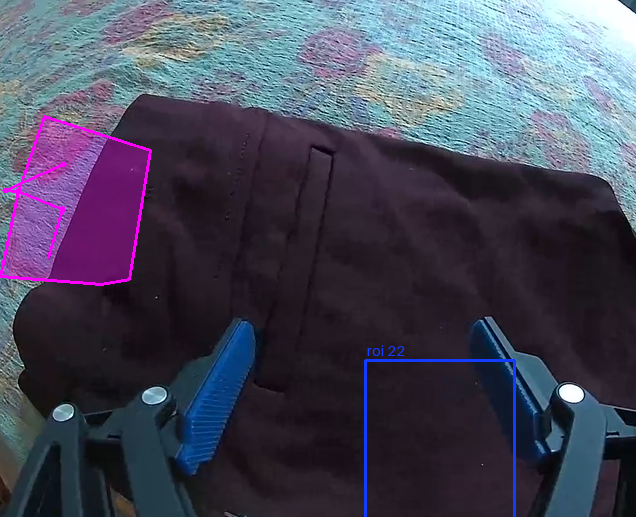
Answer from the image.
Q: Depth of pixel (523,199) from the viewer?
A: About 17.0 cm
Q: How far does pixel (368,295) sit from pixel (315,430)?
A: About 5.8 cm
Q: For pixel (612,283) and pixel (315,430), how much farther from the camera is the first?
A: About 4.1 cm
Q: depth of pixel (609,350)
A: About 14.3 cm
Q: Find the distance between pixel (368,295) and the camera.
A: About 14.1 cm
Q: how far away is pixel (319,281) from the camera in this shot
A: About 13.9 cm
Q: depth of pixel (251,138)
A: About 15.2 cm
